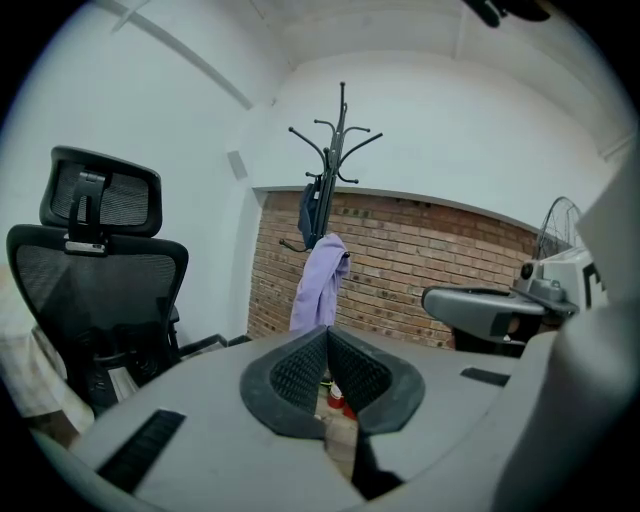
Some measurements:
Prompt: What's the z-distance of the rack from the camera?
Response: 21.0 in.

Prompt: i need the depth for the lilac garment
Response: 17.5 in.

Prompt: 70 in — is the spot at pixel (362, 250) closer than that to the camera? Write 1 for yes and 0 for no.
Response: 1

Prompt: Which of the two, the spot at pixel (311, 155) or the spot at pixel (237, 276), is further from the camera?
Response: The spot at pixel (237, 276).

